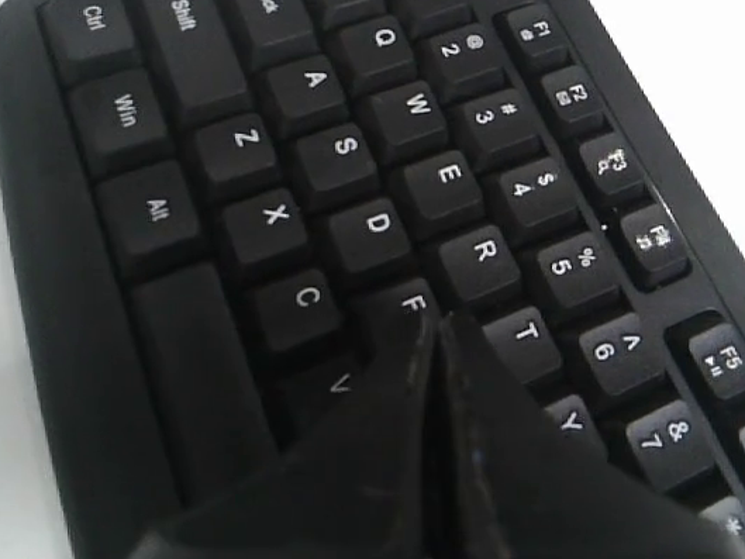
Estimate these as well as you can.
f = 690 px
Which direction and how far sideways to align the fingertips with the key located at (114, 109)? Roughly 6.7 centimetres left for the key located at (114, 109).
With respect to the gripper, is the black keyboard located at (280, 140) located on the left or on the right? That's left.
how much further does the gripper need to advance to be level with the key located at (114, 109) That'd be 4.5 centimetres.
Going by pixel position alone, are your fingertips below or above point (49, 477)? The fingertips appear above point (49, 477) in the shot.
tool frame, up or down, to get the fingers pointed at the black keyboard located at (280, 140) For pointing at the black keyboard located at (280, 140), the required vertical shift in the gripper's frame is up.
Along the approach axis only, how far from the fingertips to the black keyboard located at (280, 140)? Approx. 4.6 centimetres.
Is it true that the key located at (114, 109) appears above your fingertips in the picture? Yes.
